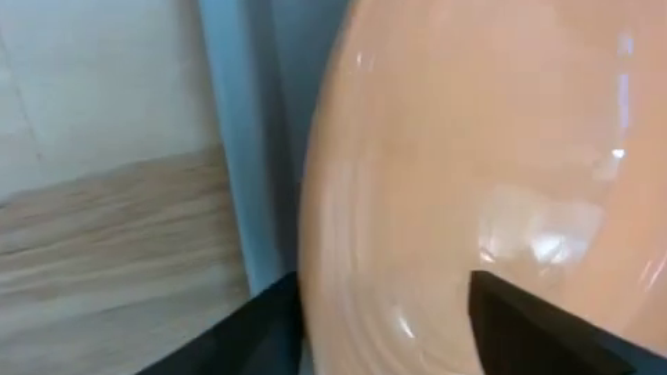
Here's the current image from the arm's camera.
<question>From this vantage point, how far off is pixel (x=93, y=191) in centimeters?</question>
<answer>11.3</answer>
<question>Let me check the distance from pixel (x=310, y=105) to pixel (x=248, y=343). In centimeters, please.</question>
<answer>7.6</answer>
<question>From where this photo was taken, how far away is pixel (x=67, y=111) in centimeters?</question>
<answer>10.7</answer>
